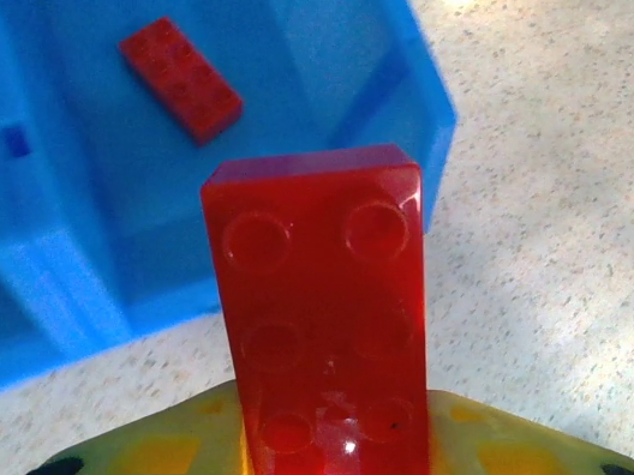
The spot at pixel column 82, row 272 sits 15.5 cm from the camera.
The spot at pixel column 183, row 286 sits 19.8 cm from the camera.
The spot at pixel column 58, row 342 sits 17.3 cm from the camera.
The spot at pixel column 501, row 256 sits 29.7 cm from the camera.
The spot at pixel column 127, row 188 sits 25.3 cm from the camera.
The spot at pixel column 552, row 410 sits 28.4 cm from the camera.
